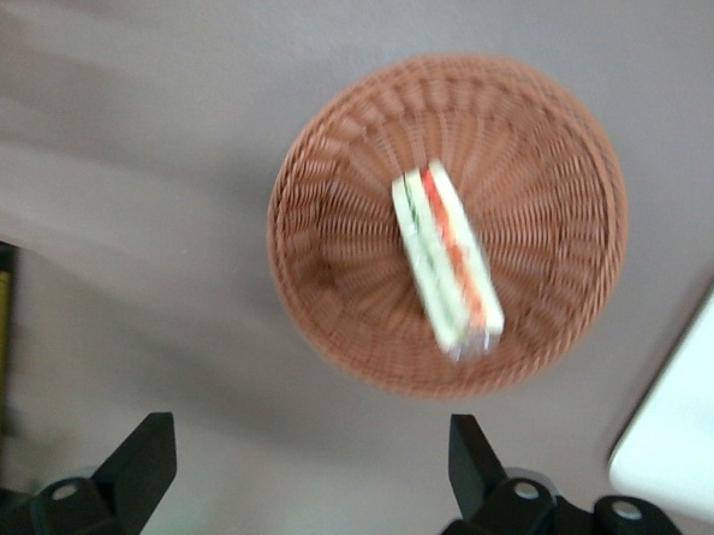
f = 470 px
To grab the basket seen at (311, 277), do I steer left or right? left
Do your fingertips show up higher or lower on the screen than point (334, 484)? higher
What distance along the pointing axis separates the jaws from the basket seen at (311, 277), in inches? 10.8 in
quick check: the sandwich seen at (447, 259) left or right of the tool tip right
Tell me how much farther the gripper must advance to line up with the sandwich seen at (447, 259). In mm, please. 195 mm
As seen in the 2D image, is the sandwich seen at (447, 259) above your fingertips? yes
